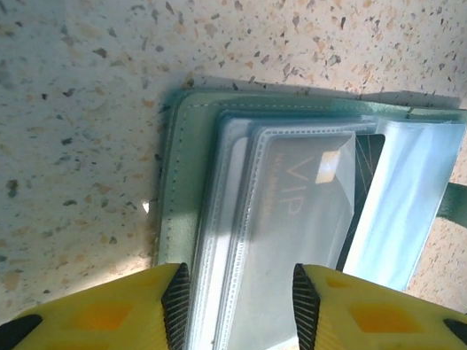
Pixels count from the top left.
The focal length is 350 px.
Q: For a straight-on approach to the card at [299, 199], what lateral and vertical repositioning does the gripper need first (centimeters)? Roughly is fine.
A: right: 2 cm, then up: 1 cm
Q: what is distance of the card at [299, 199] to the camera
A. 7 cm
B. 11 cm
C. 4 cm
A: B
